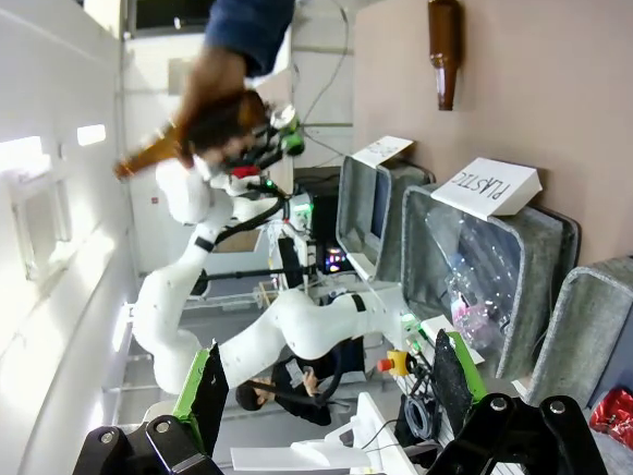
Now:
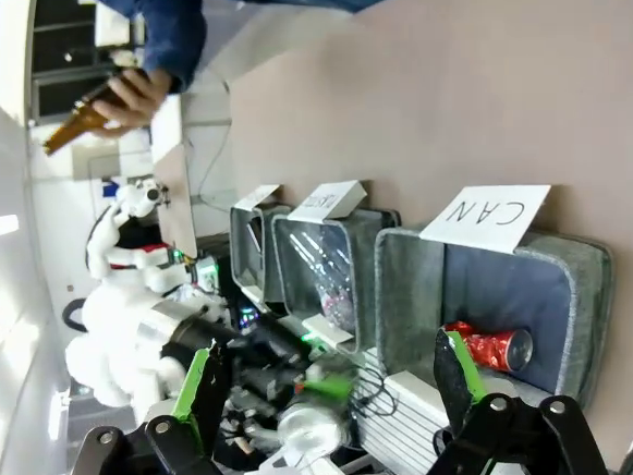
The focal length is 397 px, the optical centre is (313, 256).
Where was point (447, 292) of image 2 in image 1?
[619, 348]
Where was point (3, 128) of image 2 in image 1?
[97, 40]
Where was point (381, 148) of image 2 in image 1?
[573, 135]
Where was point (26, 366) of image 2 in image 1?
[97, 278]
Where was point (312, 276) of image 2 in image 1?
[441, 266]
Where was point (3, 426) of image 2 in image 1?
[64, 338]
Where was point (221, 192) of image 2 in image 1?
[327, 126]
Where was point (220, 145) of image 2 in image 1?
[331, 75]
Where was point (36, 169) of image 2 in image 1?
[129, 80]
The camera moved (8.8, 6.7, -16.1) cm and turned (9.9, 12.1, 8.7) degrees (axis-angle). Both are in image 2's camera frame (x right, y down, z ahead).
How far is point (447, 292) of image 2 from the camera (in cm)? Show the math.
Match in image 1: (619, 348)
Lens distortion: too large to triangulate
Depth ≈ 54.8 cm
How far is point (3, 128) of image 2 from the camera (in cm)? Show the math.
Match in image 1: (97, 40)
Lens distortion: too large to triangulate
Depth ≈ 376.5 cm
